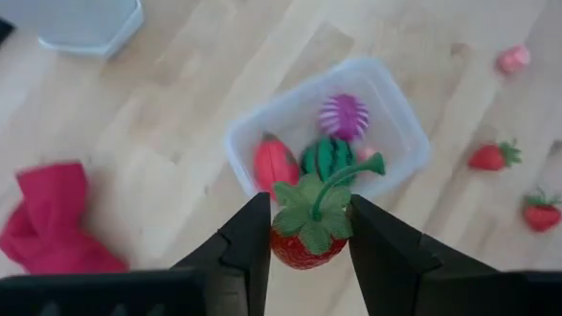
- Guess how far the toy strawberry at [306, 239] is from the lens.
[A] 10 cm
[B] 5 cm
- A
- Going by depth from the camera, is the point at [310, 124] the nearer one relative to the point at [408, 297]?
[A] No
[B] Yes
- A
- Is the point at [253, 55] further away from the camera than the point at [59, 187]?
[A] Yes
[B] No
- A
- If I'm looking through this camera, how far away is the point at [160, 228]?
[A] 35 cm
[B] 15 cm
[C] 23 cm
[D] 53 cm
- A
- How far does the point at [450, 119] lie from the point of view of this shot?
[A] 38 cm
[B] 17 cm
- A
